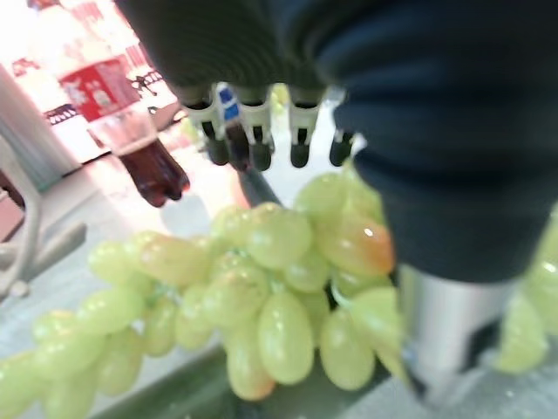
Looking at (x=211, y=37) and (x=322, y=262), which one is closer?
(x=211, y=37)

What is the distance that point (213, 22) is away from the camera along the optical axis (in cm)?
6.9

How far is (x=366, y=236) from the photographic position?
11.3 centimetres

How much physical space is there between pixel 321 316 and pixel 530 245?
0.09 m

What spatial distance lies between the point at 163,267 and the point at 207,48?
9.2 cm

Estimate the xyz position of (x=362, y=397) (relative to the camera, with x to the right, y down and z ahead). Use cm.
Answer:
(3.2, 7.1, 11.5)

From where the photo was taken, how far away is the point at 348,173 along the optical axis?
13.4 centimetres

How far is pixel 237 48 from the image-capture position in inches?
3.09

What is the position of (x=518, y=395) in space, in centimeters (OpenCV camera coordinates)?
(8.2, 5.9, 9.5)

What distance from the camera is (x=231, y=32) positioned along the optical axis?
72 millimetres

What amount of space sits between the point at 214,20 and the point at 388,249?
0.303 feet

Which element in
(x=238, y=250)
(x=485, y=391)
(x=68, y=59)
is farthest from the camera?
(x=68, y=59)

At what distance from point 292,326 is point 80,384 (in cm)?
11.0

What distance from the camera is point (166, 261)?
12.8 cm

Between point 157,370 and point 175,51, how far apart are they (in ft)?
0.51

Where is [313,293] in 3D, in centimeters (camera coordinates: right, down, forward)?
(1.3, 3.1, 12.5)

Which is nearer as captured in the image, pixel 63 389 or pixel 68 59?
pixel 63 389

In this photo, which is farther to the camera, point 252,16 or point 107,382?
point 107,382

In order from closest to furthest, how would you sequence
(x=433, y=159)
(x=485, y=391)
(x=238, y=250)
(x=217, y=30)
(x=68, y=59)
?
(x=433, y=159)
(x=217, y=30)
(x=485, y=391)
(x=238, y=250)
(x=68, y=59)

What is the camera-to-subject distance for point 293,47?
61 mm

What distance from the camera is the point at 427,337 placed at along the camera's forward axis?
70 millimetres

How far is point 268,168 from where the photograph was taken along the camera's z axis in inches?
6.93

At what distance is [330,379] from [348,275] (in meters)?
0.05
